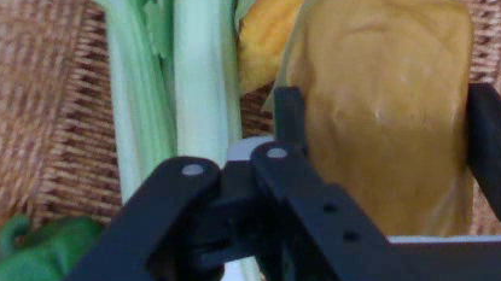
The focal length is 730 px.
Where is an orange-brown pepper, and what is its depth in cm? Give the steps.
Position in the image: (391, 103)
Endpoints: (306, 106), (465, 105)
Apparent span = sqrt((465 - 306)^2 + (106 - 105)^2) = 159 px
Physical span: about 3.9 cm
Depth = focal length * physical span / apparent span = 730 * 3.9 / 159 = 17.9 cm
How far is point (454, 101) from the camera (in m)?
0.182
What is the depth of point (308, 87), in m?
0.188
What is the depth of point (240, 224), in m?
0.140
